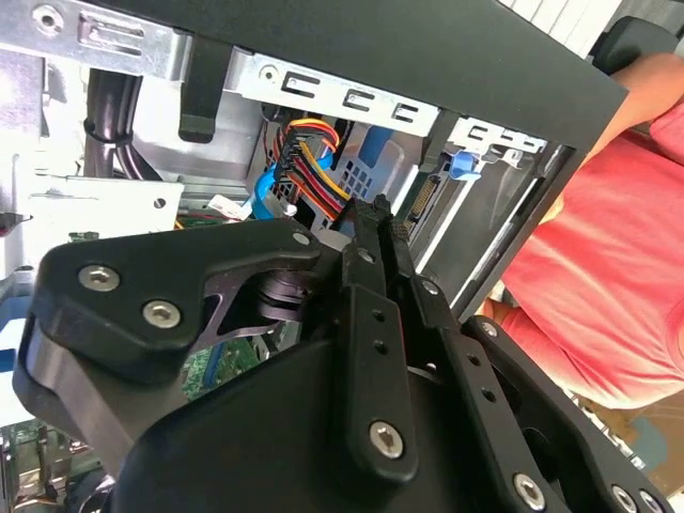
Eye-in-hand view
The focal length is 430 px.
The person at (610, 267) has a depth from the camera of 69 cm.
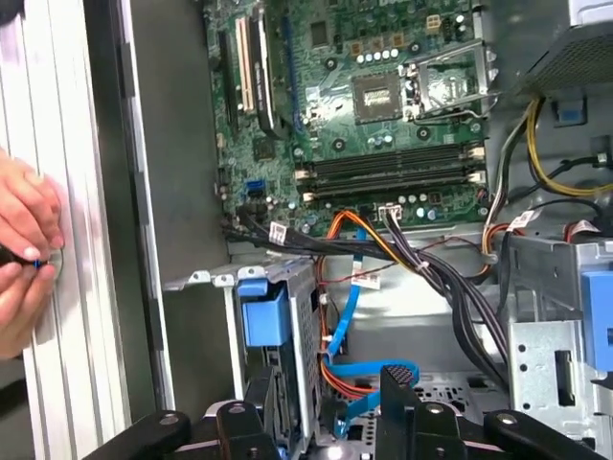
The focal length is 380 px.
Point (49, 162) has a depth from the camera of 45 cm.
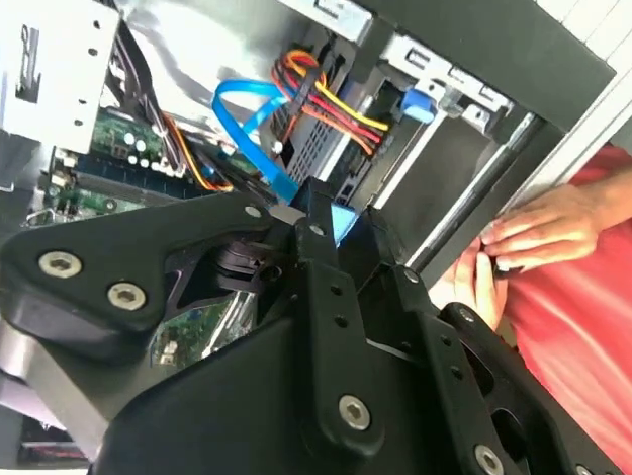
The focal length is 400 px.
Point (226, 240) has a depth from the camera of 10 cm.
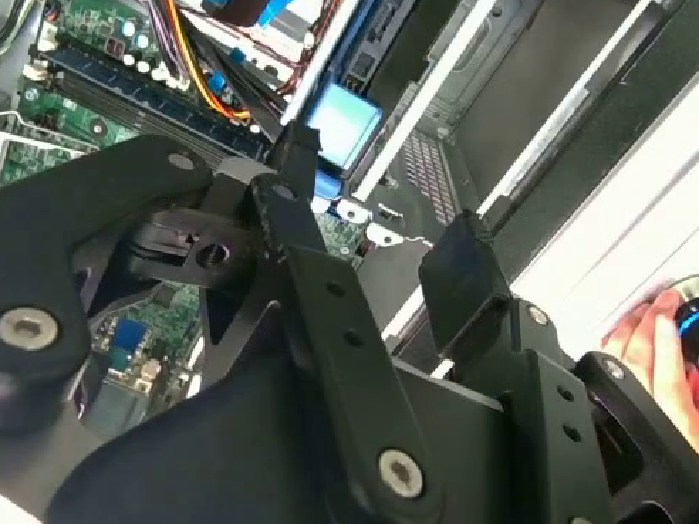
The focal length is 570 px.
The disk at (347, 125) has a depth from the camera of 20 cm.
